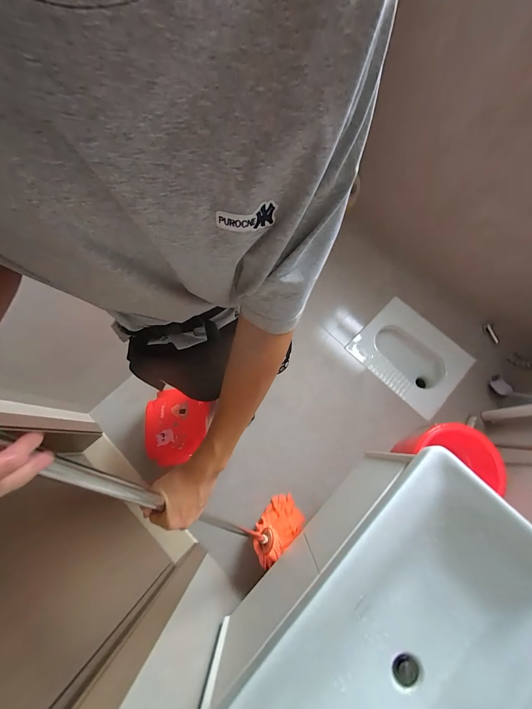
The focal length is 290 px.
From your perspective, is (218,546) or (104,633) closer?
(104,633)

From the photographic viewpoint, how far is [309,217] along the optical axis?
0.269 meters

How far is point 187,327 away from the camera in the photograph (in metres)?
0.493

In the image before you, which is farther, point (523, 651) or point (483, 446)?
point (483, 446)

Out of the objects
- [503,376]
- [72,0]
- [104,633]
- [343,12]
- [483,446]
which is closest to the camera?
[72,0]

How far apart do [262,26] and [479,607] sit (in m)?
0.927

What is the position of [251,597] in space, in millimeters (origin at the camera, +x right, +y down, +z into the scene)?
(-48, 827, 958)

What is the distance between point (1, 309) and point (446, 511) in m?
0.866

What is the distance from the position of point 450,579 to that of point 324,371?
105.1cm

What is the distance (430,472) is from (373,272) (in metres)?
1.367

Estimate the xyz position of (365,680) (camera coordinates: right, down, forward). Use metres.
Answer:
(0.222, 0.729, 0.616)

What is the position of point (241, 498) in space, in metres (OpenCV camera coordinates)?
(-0.114, 0.682, 1.342)

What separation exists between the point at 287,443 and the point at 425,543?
85.5 centimetres

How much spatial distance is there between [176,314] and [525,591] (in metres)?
0.823

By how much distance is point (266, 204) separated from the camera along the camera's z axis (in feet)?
0.787

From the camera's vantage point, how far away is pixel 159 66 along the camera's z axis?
0.168m

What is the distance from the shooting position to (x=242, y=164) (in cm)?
21.3

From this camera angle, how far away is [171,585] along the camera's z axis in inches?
37.08

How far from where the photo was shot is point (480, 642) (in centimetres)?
55.8

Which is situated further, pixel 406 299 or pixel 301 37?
pixel 406 299

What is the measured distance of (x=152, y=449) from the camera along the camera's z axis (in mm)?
1212

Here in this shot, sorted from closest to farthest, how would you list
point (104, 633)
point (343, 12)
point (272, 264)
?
point (343, 12), point (272, 264), point (104, 633)

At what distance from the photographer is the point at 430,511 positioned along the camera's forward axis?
641 mm
